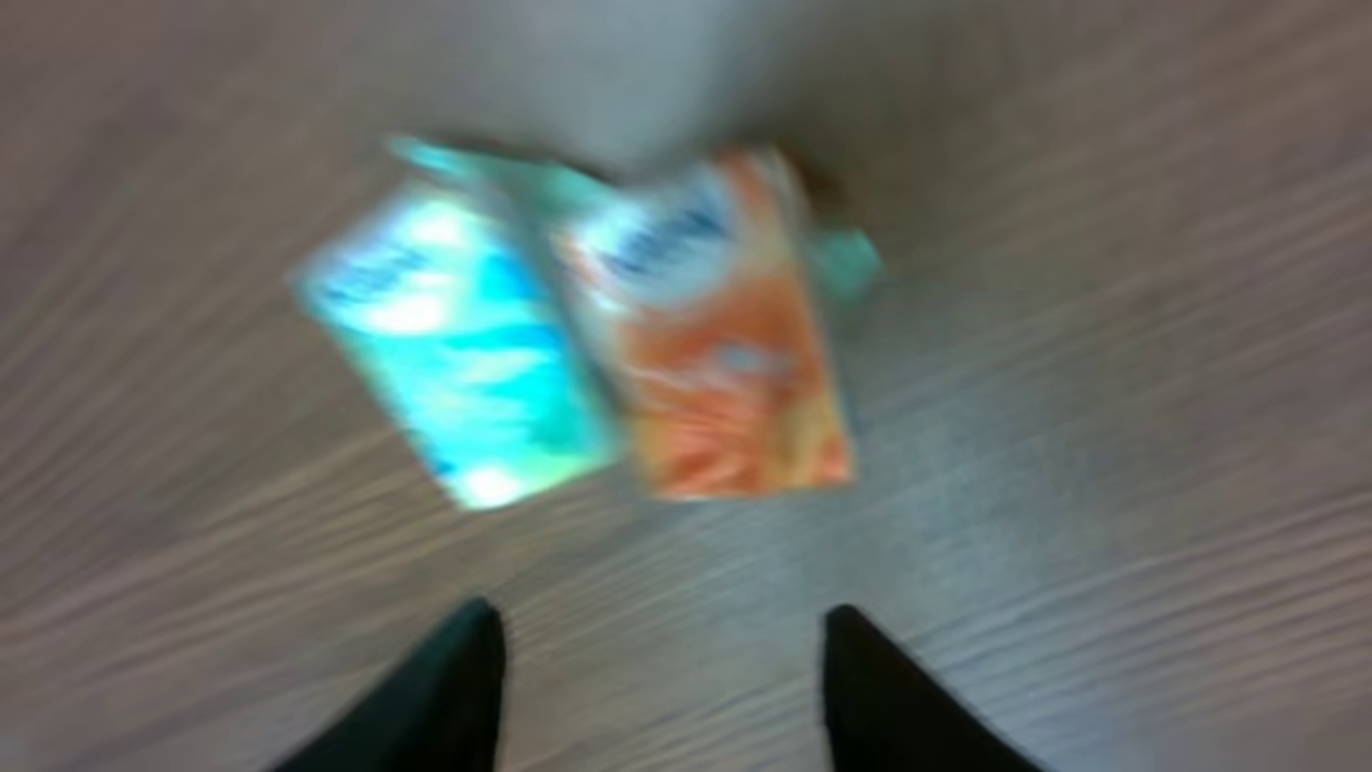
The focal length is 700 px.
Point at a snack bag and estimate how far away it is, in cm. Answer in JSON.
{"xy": [682, 249], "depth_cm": 14.4}
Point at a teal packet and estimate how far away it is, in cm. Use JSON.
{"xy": [421, 290], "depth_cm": 15.8}
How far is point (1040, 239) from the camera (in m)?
0.19
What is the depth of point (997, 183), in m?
0.19
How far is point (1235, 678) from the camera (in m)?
0.25
